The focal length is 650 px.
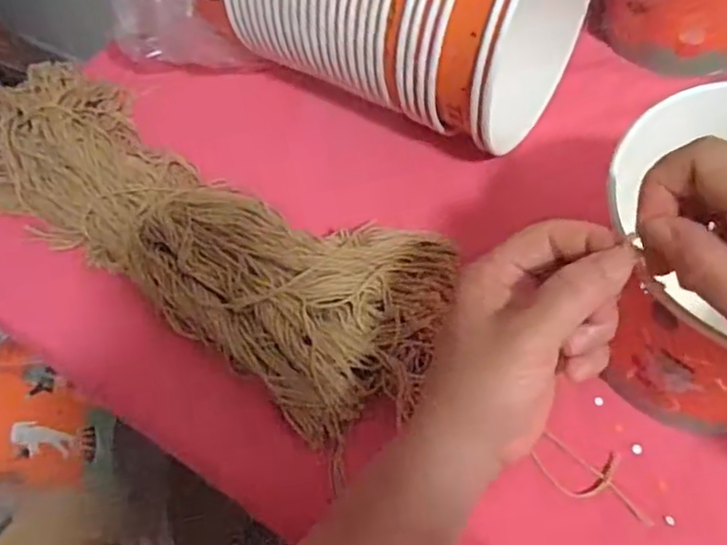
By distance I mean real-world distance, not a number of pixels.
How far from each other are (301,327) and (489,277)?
0.477 feet

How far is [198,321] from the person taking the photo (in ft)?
1.356

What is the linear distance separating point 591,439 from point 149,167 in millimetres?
345

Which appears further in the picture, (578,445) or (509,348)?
(578,445)

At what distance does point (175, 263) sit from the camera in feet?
1.395

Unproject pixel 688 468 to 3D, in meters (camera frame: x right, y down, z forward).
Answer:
(0.184, 0.111, 0.367)

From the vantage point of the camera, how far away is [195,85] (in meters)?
0.566

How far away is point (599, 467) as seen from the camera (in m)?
0.372

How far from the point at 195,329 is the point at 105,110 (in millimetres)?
228

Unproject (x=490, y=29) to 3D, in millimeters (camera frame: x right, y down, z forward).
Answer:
(75, -144, 383)

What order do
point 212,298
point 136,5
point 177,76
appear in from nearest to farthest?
point 212,298
point 136,5
point 177,76

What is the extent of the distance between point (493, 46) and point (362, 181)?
0.155 metres

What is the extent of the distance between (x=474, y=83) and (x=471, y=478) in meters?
0.238

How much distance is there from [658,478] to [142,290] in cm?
33.7

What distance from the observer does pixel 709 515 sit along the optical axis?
35.4 centimetres

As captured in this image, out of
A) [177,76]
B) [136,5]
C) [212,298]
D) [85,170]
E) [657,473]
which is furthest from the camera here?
[177,76]

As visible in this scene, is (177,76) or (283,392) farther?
(177,76)

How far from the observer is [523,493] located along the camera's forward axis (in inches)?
14.58

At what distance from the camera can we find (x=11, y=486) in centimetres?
60.7

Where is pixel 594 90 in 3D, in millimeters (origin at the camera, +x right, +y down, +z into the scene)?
(191, -150, 532)

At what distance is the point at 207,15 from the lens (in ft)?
1.688

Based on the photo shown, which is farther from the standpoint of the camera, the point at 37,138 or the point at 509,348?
the point at 37,138

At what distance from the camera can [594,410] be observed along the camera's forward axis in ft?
1.278
